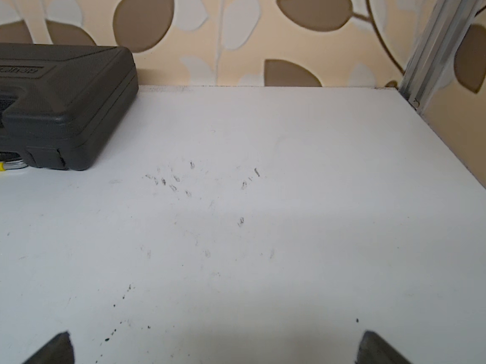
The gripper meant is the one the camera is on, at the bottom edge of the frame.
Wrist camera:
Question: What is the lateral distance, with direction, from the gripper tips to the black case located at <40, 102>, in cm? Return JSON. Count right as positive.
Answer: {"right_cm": -16.8}

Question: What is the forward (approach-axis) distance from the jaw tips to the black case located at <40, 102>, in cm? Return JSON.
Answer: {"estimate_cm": 21.8}

